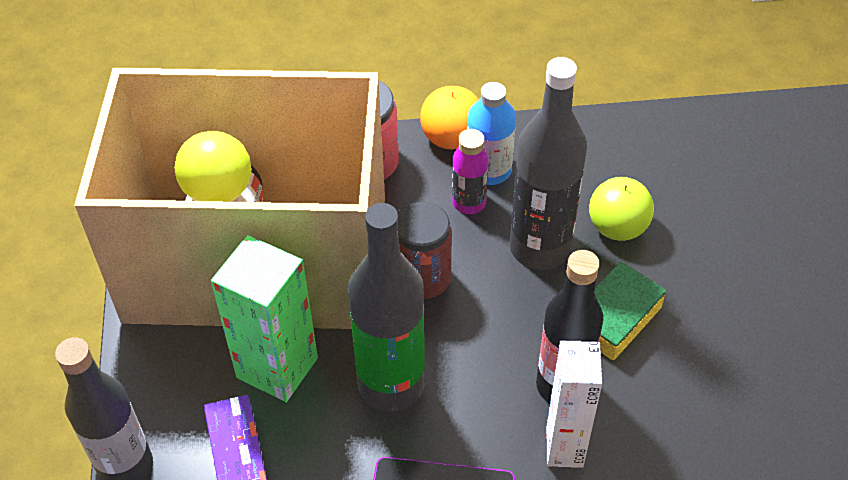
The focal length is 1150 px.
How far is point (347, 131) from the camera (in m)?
1.362
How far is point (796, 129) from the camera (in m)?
1.536
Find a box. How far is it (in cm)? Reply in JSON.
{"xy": [266, 317], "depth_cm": 115.7}
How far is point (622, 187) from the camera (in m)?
1.384
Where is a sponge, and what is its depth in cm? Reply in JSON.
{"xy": [626, 307], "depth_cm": 132.2}
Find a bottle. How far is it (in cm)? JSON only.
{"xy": [102, 416], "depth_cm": 111.4}
